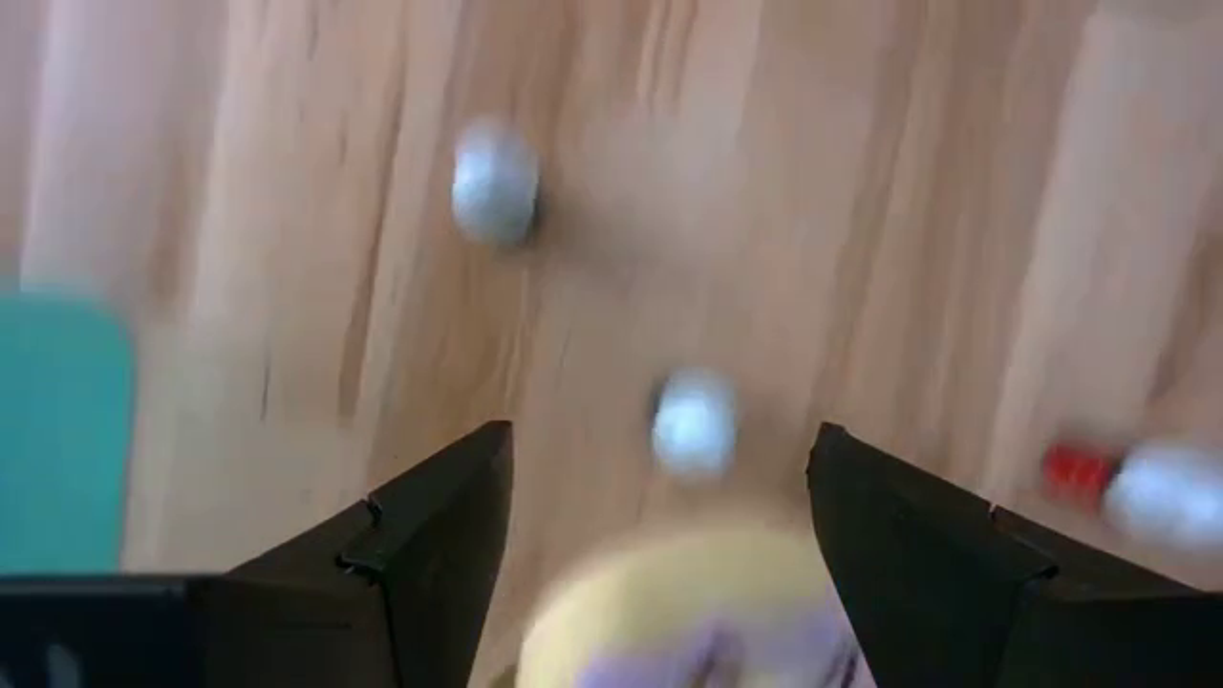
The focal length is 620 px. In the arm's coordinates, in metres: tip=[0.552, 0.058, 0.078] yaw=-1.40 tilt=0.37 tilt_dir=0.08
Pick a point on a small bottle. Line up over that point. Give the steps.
Small bottle: at (692, 421)
Going straight down, the gripper lands at: (660, 440)
Error right in the picture ≈ 0.006 m
Error up in the picture ≈ 0.005 m
Picture right, in the arm's axes = (cos(yaw), sin(yaw)) = (cos(-1.40), sin(-1.40)) = (0.170, -0.985)
Picture up, in the arm's axes = (-sin(yaw), cos(yaw)) = (0.985, 0.170)
Move = error right * picture right + error up * picture up = 0.006 * (0.170, -0.985) + 0.005 * (0.985, 0.170) = (0.006, -0.005) m
Target = tip + move = (0.552, 0.058) + (0.006, -0.005) = (0.558, 0.053) m
Distance to move = sqrt(0.006^2 + (-0.005)^2) = 0.008 m
Lined up to begin with (within 0.02 m)? 0.008 < 0.02, so yes
